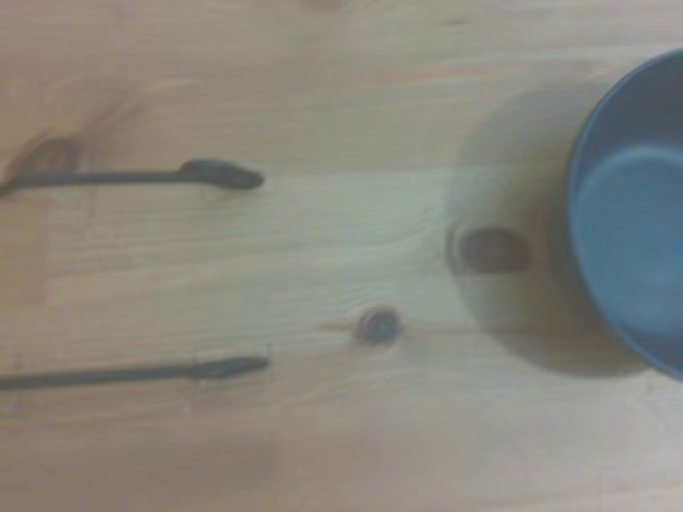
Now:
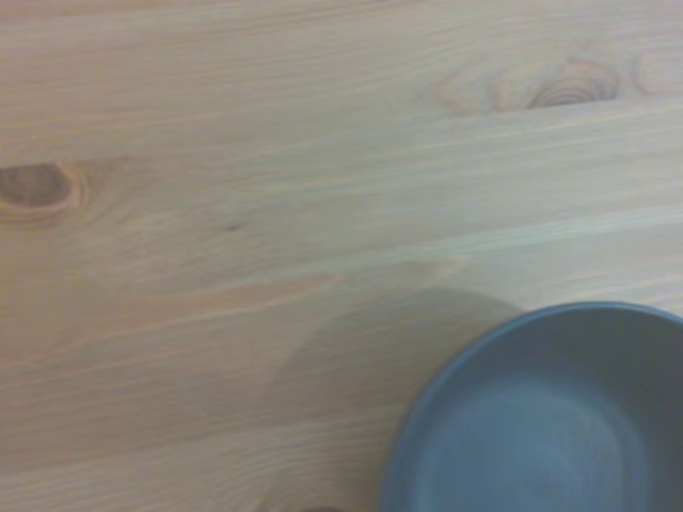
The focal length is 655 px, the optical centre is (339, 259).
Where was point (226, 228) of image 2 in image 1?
[451, 23]
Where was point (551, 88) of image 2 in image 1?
out of view
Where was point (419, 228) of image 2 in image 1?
[585, 38]
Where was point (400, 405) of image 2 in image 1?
[566, 158]
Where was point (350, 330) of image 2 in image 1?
[533, 102]
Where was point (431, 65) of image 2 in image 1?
out of view
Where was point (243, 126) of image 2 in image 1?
out of view
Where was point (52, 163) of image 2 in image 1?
out of view
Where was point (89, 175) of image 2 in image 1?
out of view
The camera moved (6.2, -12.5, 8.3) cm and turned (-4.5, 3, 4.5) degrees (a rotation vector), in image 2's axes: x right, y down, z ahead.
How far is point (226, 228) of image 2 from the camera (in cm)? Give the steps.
Same point in image 1: (451, 23)
Lens distortion: small
Without the rotation = (451, 23) rotated by (4.5, -3, -4.5) degrees = (398, -42)
Parallax in y = -42 - 228 = -270 px
Pixels from centre = -42 - 259 = -301 px
Depth = (focal length * move down - pixels from centre * move ahead) / parallax = (655 * (-12.5) - (-301) * 8.3) / (-270) = (-8187.5 - (-2498.3)) / (-270) = -5689.2 / (-270) = 21.1 cm
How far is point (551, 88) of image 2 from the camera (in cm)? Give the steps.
Same point in image 1: out of view, so can't triangulate
Estimated depth ~ 23.0 cm
